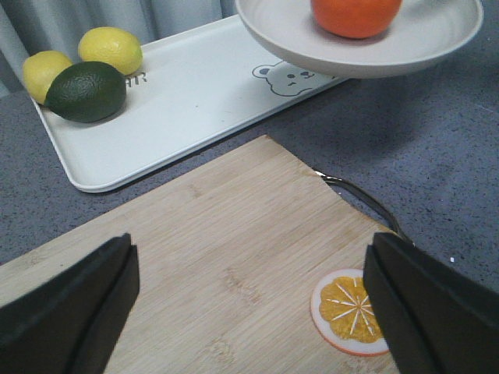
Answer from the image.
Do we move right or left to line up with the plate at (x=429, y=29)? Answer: right
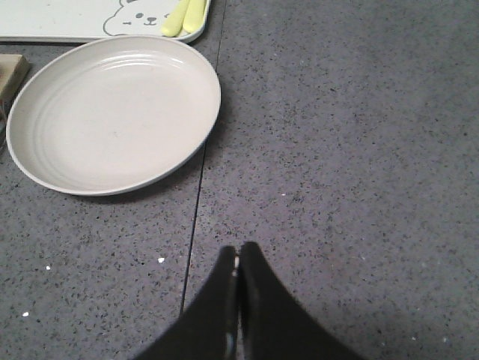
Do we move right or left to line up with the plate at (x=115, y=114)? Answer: left
